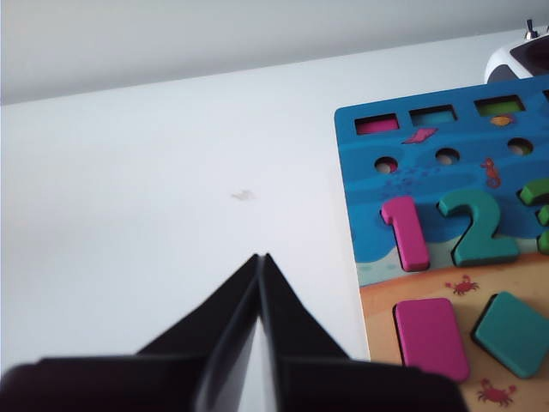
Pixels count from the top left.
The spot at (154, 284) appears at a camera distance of 0.25 m.
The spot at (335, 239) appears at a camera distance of 0.25 m.
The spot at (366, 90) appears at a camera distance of 0.41 m.
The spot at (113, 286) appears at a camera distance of 0.26 m.
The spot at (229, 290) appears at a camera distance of 0.11 m.
